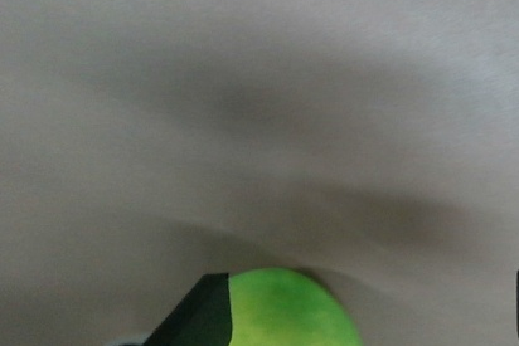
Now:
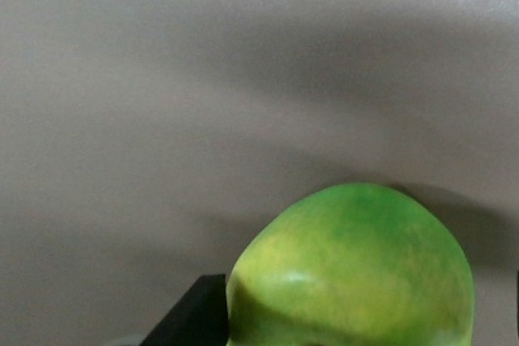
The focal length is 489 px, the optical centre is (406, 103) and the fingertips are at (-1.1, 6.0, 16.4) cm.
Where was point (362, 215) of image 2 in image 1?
[279, 301]
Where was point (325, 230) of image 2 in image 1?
[248, 315]
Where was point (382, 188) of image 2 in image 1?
[295, 273]
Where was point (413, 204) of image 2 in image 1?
[320, 291]
